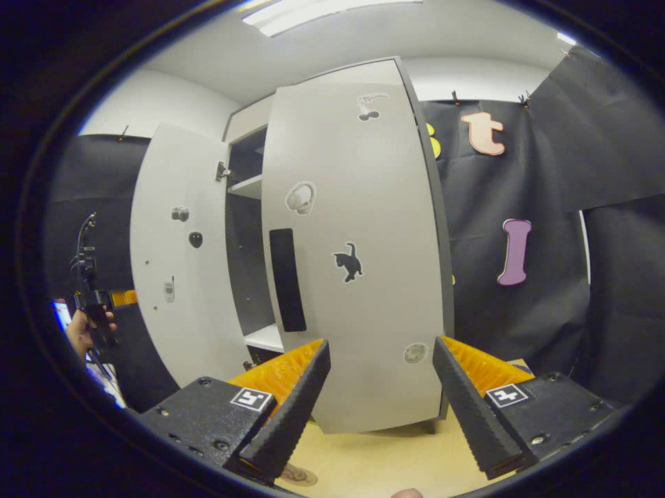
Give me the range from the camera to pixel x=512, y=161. 0.603 metres
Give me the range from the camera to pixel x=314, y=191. 0.345 metres
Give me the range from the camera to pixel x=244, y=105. 0.495 metres
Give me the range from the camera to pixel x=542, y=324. 0.560 metres
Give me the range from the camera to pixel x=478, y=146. 0.666 metres
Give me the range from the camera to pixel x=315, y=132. 0.347 metres
